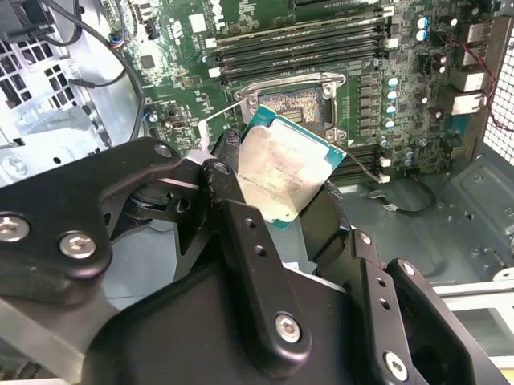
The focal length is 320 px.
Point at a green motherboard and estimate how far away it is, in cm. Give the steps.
Pixel: (363, 72)
Opposite edges: (144, 89), (482, 89)
Apparent size = 482 - 144 = 338 px
Physical size ~ 29.6 cm
Distance = focal length * physical size / apparent size = 320 * 29.6 / 338 = 28.0 cm
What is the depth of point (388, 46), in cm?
25.4
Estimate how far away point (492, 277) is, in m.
0.23
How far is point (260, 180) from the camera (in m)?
0.15
